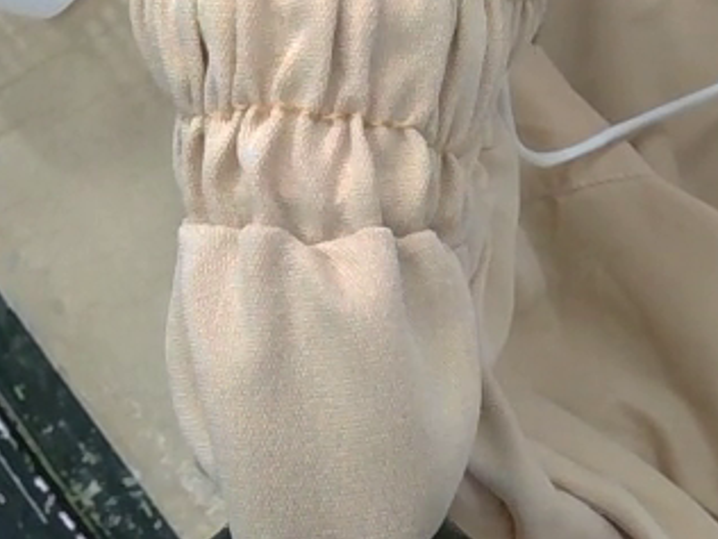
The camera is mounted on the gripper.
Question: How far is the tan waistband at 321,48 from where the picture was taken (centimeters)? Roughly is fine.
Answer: About 9 cm from the camera.

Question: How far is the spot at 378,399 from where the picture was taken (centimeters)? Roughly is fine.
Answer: About 9 cm from the camera.

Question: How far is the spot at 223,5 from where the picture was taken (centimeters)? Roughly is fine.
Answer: About 9 cm from the camera.

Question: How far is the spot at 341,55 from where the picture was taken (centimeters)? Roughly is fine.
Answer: About 9 cm from the camera.

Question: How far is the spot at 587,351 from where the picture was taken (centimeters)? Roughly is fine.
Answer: About 35 cm from the camera.

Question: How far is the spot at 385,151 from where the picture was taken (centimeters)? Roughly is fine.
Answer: About 9 cm from the camera.

